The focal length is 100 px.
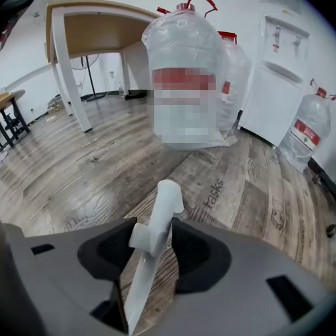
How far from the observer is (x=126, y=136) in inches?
15.60

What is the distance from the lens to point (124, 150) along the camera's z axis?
330 mm

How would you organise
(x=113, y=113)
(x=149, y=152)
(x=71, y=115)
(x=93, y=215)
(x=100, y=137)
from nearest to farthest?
(x=93, y=215), (x=149, y=152), (x=100, y=137), (x=113, y=113), (x=71, y=115)

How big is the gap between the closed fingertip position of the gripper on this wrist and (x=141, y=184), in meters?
0.14

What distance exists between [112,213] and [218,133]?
0.49 metres

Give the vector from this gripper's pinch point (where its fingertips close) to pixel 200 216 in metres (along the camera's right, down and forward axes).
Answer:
(0.091, 0.048, 0.092)

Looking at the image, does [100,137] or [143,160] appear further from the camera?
[100,137]

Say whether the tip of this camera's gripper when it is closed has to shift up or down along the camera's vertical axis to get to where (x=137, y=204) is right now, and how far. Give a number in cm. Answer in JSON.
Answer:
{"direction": "down", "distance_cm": 2.6}

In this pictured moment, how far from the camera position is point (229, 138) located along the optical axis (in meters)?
0.38

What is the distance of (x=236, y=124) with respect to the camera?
60.0 centimetres

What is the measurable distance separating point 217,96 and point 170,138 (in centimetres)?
21.9

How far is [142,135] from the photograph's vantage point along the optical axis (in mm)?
402

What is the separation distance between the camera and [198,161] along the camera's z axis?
0.31 metres

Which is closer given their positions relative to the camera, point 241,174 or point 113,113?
point 241,174

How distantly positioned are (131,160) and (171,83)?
10.03 inches

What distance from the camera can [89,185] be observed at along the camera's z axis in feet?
0.72

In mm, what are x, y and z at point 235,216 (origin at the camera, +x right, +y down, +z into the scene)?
(159, 110, 198)

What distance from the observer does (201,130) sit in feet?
1.06

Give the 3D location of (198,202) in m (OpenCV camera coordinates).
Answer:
(0.069, 0.080, 0.218)

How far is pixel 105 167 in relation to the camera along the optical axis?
269 millimetres

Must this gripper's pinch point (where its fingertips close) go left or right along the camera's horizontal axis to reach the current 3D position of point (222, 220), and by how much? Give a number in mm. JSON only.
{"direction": "right", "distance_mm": 143}

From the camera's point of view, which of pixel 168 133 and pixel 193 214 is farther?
pixel 168 133

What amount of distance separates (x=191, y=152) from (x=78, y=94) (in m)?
0.59

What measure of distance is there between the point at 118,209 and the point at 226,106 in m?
0.57

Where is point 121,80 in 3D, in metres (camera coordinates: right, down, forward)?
(-0.626, -1.278, 1.063)

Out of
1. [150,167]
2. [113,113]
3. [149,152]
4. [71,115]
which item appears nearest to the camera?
[150,167]

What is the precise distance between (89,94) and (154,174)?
3.41m
